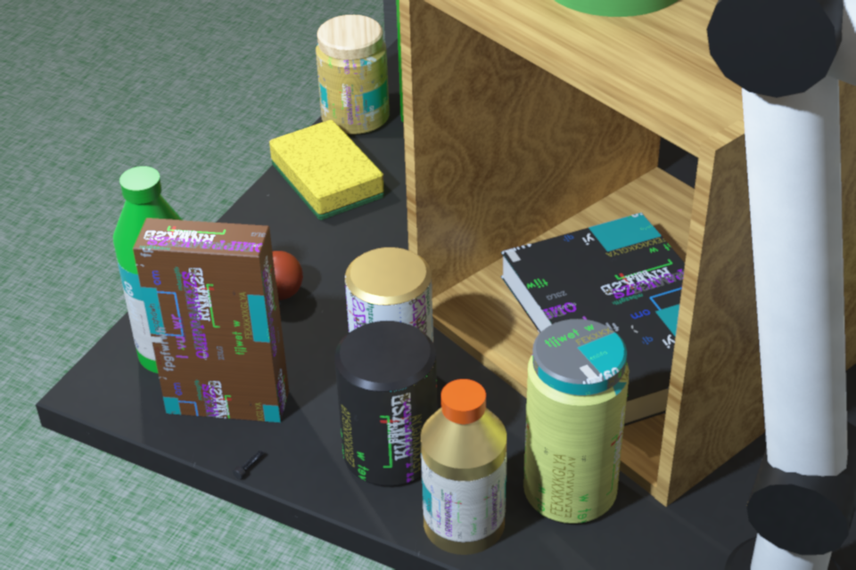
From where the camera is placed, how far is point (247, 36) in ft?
10.309

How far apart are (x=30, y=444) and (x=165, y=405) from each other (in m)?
1.180

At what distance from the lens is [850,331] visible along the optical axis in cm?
112.8

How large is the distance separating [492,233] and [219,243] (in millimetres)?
292

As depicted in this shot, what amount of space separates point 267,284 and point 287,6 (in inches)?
90.04

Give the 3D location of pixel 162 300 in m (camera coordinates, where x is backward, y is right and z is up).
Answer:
(-1.059, -0.198, -0.012)

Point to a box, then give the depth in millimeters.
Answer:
(213,318), 1065 millimeters

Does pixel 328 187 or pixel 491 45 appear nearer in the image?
pixel 491 45

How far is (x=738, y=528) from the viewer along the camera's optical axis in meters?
1.042

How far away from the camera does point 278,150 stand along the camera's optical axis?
1365 millimetres

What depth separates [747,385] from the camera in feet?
3.435

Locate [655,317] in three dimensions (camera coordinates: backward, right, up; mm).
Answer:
(-1158, 186, -27)

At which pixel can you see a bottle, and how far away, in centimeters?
(464, 471), 97.0 centimeters

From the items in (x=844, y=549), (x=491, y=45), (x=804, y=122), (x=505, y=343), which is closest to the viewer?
(x=804, y=122)

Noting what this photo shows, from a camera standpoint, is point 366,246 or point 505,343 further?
point 366,246

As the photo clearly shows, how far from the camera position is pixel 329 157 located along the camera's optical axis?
4.442 feet

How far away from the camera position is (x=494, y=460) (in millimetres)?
974

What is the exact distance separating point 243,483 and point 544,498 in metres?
0.231

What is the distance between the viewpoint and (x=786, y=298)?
0.787m
